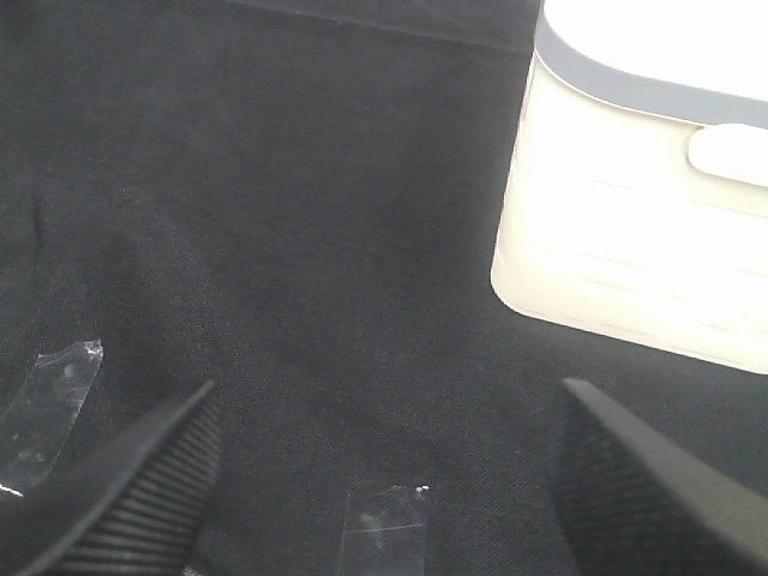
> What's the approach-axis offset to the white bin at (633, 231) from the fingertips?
20.9 centimeters
